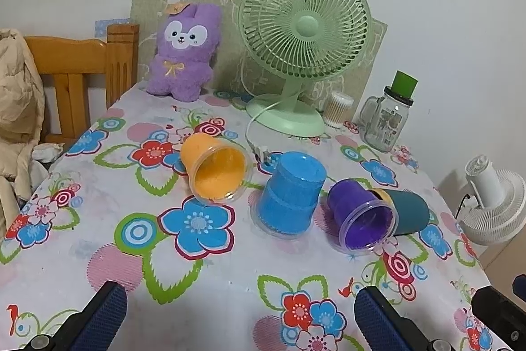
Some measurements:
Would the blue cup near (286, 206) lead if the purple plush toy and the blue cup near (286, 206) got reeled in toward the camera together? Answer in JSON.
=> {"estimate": "yes"}
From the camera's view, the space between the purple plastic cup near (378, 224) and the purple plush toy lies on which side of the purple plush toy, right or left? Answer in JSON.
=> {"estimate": "right"}
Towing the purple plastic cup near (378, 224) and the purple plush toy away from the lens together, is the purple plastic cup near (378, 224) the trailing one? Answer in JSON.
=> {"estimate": "yes"}
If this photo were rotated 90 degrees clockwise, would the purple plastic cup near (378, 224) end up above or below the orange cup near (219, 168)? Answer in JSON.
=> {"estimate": "below"}
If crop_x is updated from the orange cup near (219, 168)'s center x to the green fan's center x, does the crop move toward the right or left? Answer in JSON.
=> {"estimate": "right"}
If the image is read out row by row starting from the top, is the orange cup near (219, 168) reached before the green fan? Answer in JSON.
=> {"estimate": "no"}
